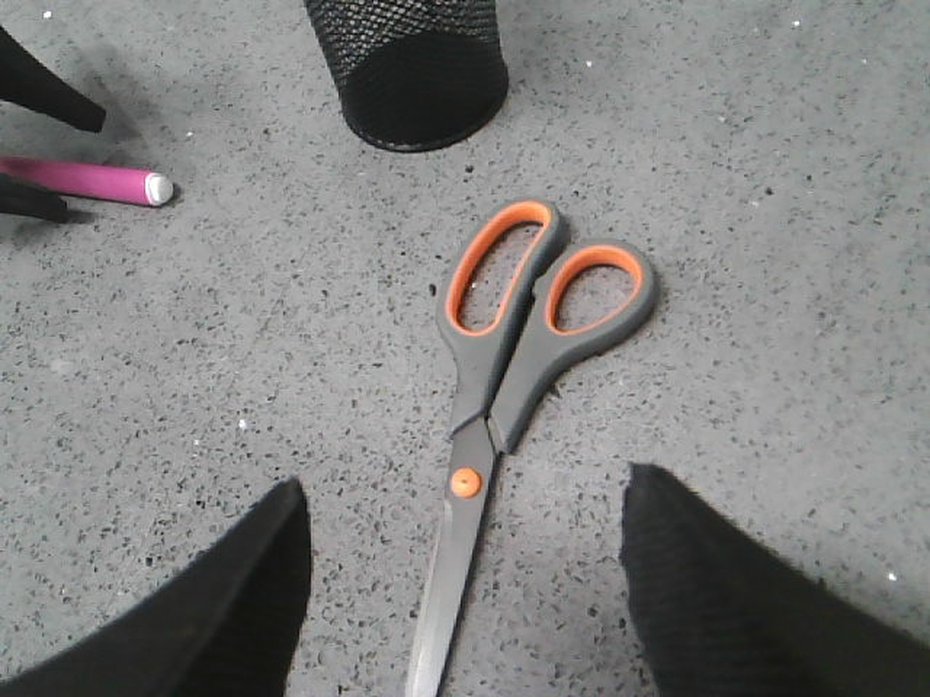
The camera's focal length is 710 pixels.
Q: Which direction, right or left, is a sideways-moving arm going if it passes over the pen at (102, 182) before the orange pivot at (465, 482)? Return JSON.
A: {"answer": "right"}
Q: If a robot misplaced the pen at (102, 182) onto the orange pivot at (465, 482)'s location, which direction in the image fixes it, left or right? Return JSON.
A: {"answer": "left"}
